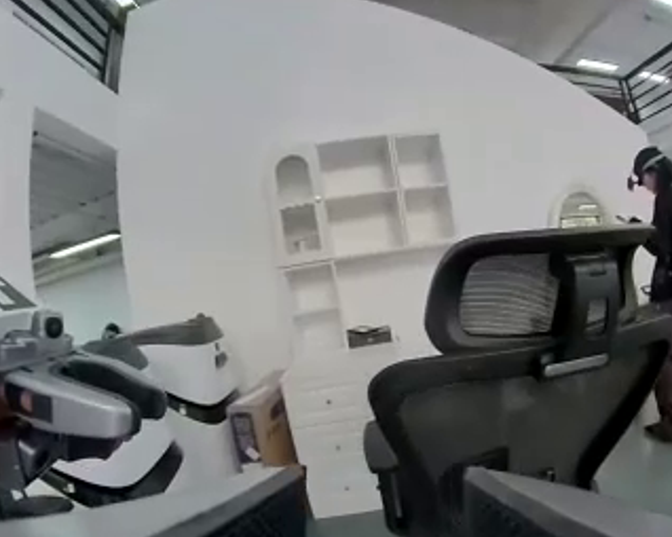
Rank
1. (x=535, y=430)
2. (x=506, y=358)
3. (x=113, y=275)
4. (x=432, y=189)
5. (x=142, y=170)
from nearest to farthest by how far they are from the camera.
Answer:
(x=506, y=358) < (x=535, y=430) < (x=432, y=189) < (x=142, y=170) < (x=113, y=275)

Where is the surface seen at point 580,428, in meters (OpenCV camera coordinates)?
(0.447, 0.287, 0.436)

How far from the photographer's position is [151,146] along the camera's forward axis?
6.658 feet

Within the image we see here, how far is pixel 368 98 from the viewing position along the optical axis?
1904mm

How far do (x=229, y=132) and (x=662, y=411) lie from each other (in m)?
3.03

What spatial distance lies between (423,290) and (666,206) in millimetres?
1382

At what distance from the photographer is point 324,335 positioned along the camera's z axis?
70.06 inches

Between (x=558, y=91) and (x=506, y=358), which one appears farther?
(x=558, y=91)

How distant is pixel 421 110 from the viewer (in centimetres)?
188.0

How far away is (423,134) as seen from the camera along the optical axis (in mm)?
1698

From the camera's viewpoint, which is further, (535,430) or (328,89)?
(328,89)

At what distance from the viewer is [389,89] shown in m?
1.90

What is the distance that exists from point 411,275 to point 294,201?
0.76 m

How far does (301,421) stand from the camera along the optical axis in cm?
127.8

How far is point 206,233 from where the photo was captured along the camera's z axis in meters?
1.93

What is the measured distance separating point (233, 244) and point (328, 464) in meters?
1.32

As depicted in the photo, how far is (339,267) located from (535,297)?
4.866ft

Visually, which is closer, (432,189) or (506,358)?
(506,358)

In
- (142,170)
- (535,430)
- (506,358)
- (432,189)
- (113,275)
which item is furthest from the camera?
(113,275)

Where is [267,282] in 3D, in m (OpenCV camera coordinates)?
(-0.400, 0.075, 1.869)

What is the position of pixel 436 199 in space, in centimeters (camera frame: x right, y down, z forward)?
(58.5, -41.9, 183.6)

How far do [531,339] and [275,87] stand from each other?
2.12 metres

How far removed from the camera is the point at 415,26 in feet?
6.41
